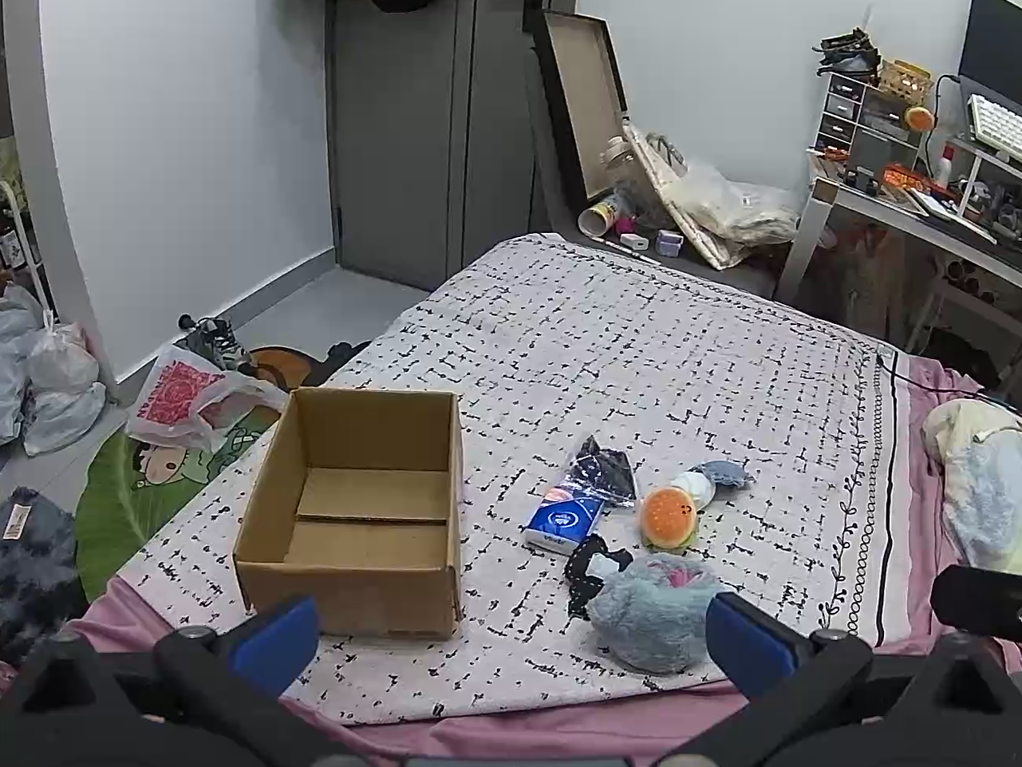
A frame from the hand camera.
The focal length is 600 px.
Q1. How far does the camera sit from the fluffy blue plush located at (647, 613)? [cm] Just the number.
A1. 38.6

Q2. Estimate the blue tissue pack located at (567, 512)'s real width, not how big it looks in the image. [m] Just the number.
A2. 0.050

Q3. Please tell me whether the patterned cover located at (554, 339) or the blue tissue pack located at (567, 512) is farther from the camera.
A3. patterned cover

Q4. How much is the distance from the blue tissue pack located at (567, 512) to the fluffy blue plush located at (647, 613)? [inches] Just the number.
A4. 5.6

